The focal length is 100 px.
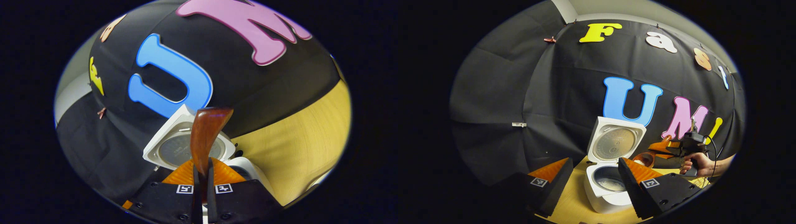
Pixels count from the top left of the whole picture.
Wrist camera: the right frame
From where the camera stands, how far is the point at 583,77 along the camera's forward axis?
0.558 metres

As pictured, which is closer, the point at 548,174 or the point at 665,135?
the point at 548,174

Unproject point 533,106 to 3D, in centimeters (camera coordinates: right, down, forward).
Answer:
(-42.1, -5.2, 56.6)

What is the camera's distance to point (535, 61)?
0.478 meters

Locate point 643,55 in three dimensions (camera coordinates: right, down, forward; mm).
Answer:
(282, -402, 453)

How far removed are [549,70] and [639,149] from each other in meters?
0.874

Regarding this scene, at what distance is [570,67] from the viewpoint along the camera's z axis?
1.846 ft

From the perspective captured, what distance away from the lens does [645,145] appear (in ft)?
1.841

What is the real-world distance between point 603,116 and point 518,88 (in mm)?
553

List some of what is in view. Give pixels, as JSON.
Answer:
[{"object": "cable", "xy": [715, 158]}, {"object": "white rice cooker", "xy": [602, 199]}, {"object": "brown wooden spoon", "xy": [645, 158]}]

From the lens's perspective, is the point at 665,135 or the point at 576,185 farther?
the point at 665,135

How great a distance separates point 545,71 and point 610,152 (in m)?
0.693

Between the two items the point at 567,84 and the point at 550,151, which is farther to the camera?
the point at 550,151

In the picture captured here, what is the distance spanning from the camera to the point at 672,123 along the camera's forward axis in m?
0.479

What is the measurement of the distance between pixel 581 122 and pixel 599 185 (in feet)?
1.449

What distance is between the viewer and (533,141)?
587mm

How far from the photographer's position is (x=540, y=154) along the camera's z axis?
2.042ft

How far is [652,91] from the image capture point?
1.566ft
